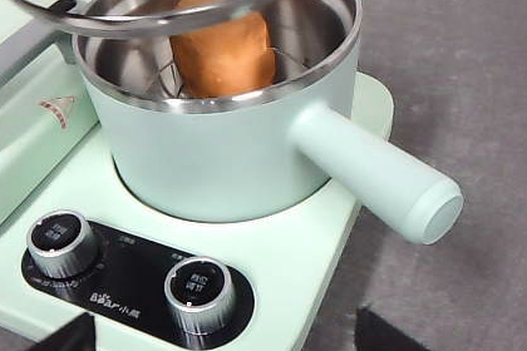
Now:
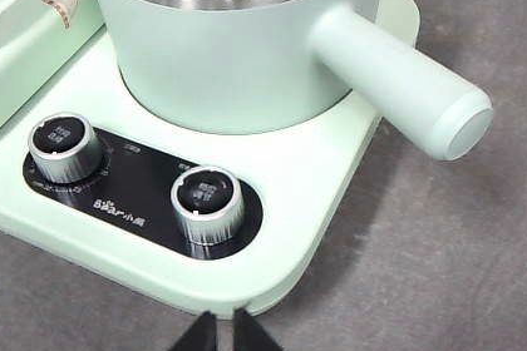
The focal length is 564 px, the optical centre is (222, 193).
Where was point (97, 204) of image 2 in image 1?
[93, 298]
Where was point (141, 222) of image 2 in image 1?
[136, 314]
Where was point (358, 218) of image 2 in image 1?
[348, 297]
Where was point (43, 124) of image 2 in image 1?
[41, 222]
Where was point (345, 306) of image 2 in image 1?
out of view
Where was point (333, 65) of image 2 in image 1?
[313, 157]
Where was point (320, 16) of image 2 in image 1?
[299, 114]
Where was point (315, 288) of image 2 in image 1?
out of view
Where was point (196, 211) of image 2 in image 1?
[189, 302]
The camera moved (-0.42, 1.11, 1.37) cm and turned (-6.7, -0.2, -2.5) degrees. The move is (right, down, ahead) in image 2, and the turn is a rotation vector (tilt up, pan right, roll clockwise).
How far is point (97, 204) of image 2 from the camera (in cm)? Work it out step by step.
In image 1: (93, 298)
Lens distortion: small
With the camera's turn undone = (93, 298) rotated by (6.7, 0.2, 2.5) degrees = (94, 225)
Disparity in y = 225 - 204 = 21 px
Pixels from centre = 225 - 193 = 32 px
Depth = (focal length * move down - pixels from centre * move ahead) / disparity = (564 * 1.11 - 32 * 1.37) / 21 = (626.04 - 43.84) / 21 = 582.2 / 21 = 27.7 cm
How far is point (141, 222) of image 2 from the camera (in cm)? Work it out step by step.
In image 1: (136, 314)
Lens distortion: small
With the camera's turn undone = (136, 314) rotated by (6.7, 0.2, 2.5) degrees = (136, 243)
Disparity in y = 243 - 222 = 21 px
Pixels from centre = 243 - 193 = 50 px
Depth = (focal length * move down - pixels from centre * move ahead) / disparity = (564 * 1.11 - 50 * 1.37) / 21 = (626.04 - 68.5) / 21 = 557.54 / 21 = 26.5 cm
